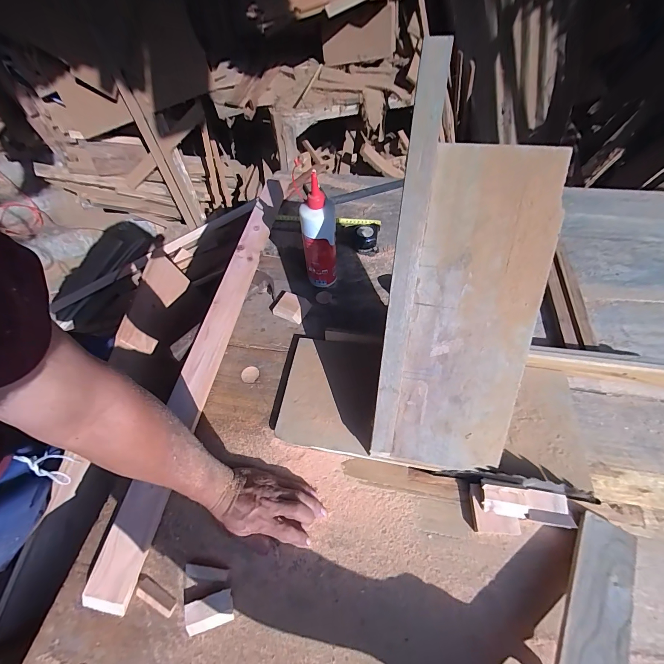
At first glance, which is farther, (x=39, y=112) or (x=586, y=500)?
(x=39, y=112)

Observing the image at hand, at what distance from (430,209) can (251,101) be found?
180.5 centimetres

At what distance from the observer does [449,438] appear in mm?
441

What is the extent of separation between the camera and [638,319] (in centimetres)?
64.8

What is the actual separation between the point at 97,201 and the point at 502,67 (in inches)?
107.39

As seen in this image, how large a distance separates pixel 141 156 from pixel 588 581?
2.578 meters

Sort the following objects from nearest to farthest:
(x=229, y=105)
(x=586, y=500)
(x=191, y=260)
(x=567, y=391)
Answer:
(x=586, y=500) < (x=567, y=391) < (x=191, y=260) < (x=229, y=105)

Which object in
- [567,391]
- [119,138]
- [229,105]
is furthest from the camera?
[119,138]

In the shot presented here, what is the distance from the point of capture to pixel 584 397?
55.1 cm

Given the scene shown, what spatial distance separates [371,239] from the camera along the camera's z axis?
30.22 inches

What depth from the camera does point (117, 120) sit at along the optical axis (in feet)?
6.136

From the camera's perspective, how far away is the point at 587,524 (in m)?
0.424

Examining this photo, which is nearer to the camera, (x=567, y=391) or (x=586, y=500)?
(x=586, y=500)

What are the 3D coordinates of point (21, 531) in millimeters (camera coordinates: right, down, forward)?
(-561, 361, 545)

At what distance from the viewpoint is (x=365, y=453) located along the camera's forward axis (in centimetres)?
48.5

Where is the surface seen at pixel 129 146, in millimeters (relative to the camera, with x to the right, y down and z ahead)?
(-1336, -1223, 2077)

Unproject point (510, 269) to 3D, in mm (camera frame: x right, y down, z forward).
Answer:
(218, -76, 391)

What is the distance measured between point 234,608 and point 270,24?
2.197 meters

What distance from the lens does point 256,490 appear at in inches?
17.36

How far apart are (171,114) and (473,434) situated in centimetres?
231.0

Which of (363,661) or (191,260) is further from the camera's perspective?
(191,260)

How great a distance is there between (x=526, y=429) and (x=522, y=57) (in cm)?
262.0

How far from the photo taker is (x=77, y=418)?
25.9cm
